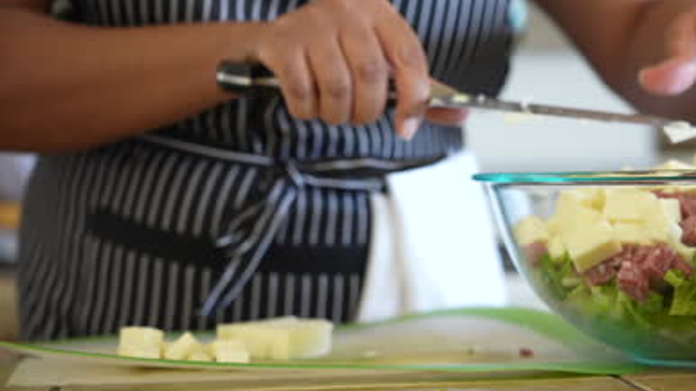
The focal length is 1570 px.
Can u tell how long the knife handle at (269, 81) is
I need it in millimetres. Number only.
137
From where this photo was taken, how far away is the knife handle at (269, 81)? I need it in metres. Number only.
0.888
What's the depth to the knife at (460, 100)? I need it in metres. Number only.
0.881
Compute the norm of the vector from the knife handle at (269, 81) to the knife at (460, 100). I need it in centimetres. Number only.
10.9
